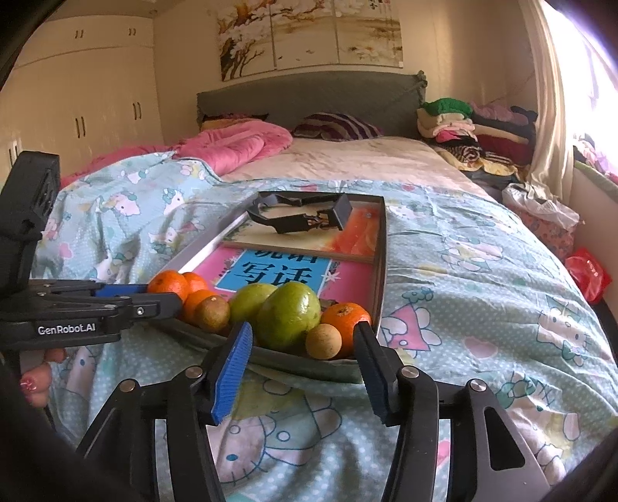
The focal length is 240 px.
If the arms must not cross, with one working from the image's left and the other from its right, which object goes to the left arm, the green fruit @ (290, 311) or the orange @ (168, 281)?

The orange.

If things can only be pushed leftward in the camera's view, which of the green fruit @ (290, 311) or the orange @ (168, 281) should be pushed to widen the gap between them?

The orange.

